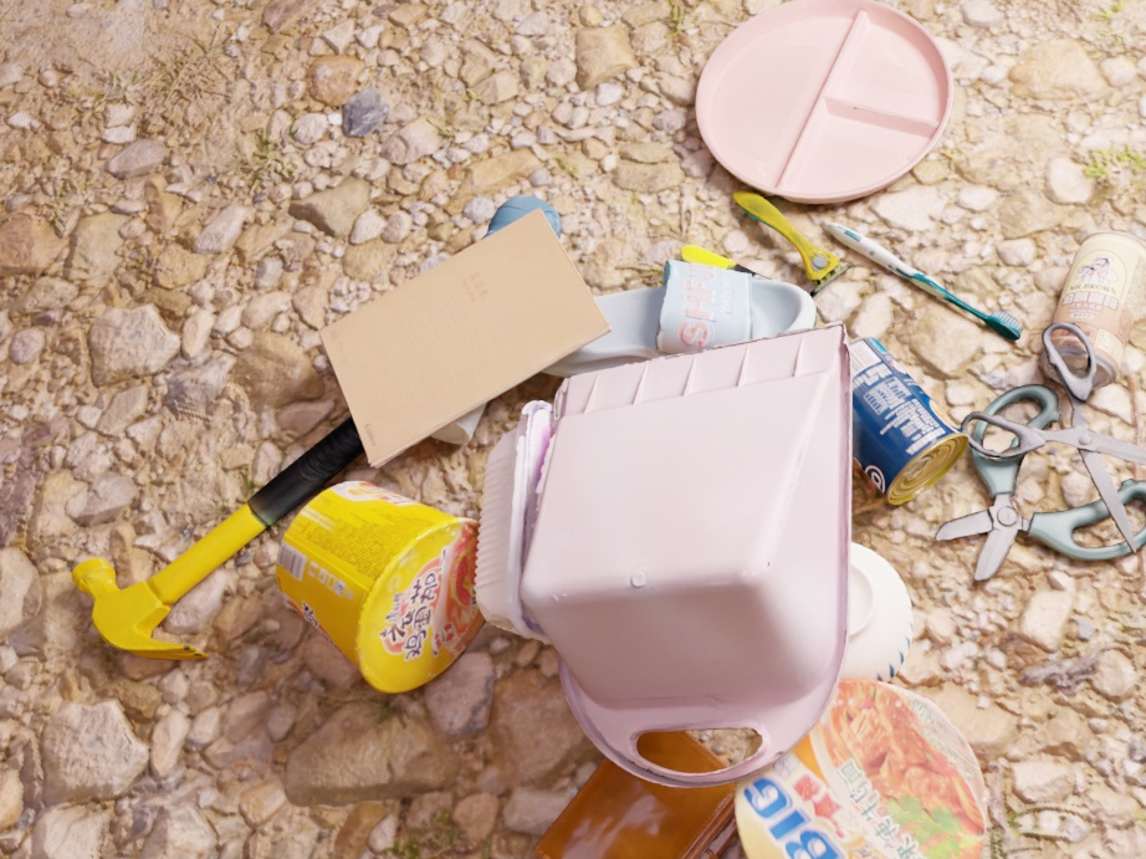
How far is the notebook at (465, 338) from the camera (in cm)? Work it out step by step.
Edge pixels: (345, 403), (576, 268)
Real size across the line of sight ≈ 21.3 cm
Apparent size = sqrt((576 - 345)^2 + (403 - 268)^2) = 268 px
Focal length ≈ 1140 px
Distance = focal length * real size / apparent size = 1140 * 21.3 / 268 = 90.6 cm
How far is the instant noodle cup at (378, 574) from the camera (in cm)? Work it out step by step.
Edge pixels: (381, 487), (382, 692)
Real size across the line of sight ≈ 15.1 cm
Apparent size = sqrt((382 - 381)^2 + (692 - 487)^2) = 205 px
Distance = focal length * real size / apparent size = 1140 * 15.1 / 205 = 84.0 cm
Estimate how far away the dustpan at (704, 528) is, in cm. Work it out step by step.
Edge pixels: (692, 353), (689, 786)
Real size across the line of sight ≈ 28.5 cm
Apparent size = sqrt((692 - 689)^2 + (786 - 353)^2) = 433 px
Distance = focal length * real size / apparent size = 1140 * 28.5 / 433 = 75.0 cm
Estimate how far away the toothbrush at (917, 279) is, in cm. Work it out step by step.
Edge pixels: (825, 223), (1021, 334)
Real size across the line of sight ≈ 18.7 cm
Apparent size = sqrt((1021 - 825)^2 + (334 - 223)^2) = 225 px
Distance = focal length * real size / apparent size = 1140 * 18.7 / 225 = 94.7 cm
